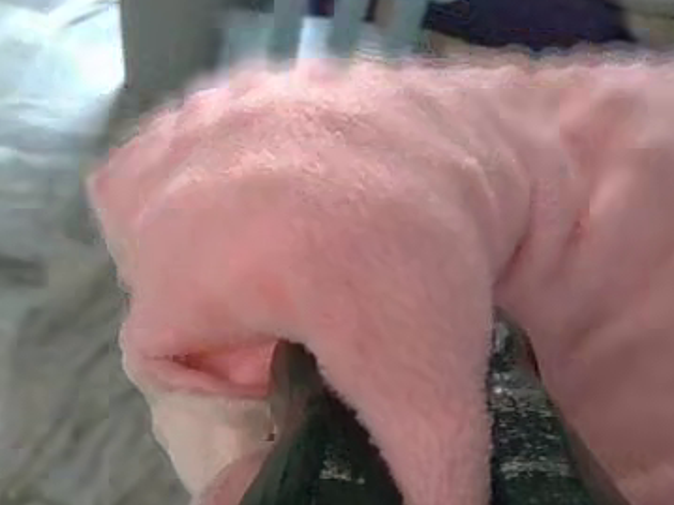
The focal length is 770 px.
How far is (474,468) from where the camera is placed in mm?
61

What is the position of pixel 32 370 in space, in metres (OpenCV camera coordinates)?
(-0.416, 0.163, 1.052)

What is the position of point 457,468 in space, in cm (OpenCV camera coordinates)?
(1.0, 1.7, 6.0)

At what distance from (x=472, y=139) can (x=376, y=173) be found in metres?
0.036

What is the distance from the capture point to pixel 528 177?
0.117 meters

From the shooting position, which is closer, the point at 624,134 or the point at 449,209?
the point at 449,209

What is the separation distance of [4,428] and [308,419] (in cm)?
102.5

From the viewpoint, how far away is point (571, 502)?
0.059m

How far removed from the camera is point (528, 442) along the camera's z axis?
63 millimetres

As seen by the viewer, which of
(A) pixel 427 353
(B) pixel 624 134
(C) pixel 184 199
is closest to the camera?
(A) pixel 427 353

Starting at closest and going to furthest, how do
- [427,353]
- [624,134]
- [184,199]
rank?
[427,353] < [184,199] < [624,134]

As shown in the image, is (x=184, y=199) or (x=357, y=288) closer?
(x=357, y=288)

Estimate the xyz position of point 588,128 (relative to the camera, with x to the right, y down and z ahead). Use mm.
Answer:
(44, -21, 133)

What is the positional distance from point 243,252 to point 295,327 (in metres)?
0.012

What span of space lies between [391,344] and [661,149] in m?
0.082

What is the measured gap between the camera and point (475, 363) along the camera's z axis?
0.067 meters

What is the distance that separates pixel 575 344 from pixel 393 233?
4.5 cm

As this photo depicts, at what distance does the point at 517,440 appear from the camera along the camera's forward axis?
63 millimetres

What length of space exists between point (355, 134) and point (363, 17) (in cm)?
112.6

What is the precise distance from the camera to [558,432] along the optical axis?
0.064 meters

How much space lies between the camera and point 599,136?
131 millimetres

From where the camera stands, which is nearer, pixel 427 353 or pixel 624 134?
pixel 427 353

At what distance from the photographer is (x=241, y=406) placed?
0.102 m
